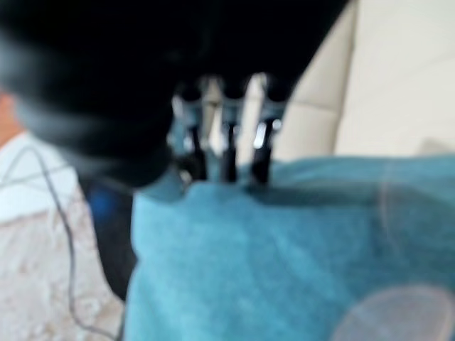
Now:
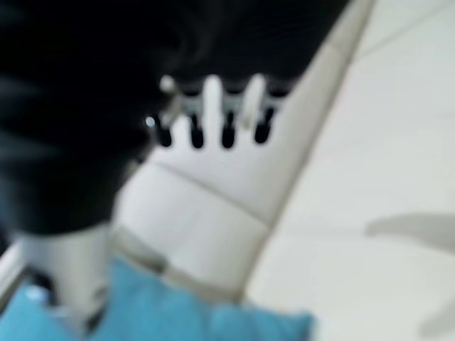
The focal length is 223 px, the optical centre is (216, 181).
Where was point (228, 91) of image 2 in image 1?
on the gripper
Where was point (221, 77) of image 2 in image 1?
on the gripper
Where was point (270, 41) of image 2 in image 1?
on the gripper
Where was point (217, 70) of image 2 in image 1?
on the gripper
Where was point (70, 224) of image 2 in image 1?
on the gripper
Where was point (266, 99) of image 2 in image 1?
on the gripper
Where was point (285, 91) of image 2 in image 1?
on the gripper
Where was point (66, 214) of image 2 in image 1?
on the gripper
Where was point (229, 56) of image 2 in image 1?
on the gripper
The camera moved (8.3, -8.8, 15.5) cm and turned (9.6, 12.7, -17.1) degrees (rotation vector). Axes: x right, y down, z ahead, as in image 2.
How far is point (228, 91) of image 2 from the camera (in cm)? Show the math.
Match in image 1: it moves with the camera, so can't triangulate
Depth ≈ 9.7 cm
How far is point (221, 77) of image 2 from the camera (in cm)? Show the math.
Match in image 1: it moves with the camera, so can't triangulate
Depth ≈ 8.1 cm
